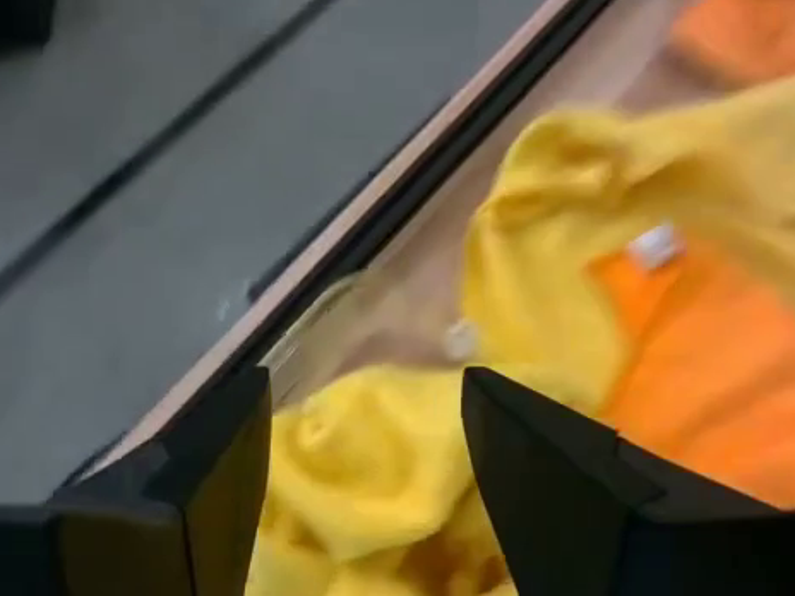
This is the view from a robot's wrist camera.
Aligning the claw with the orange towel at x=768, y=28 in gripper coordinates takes 10.7 inches right and 3.7 inches up.
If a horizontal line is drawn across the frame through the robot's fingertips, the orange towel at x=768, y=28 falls above it.
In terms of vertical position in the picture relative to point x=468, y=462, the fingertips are further up.
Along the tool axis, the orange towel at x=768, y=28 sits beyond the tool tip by 11.3 inches.
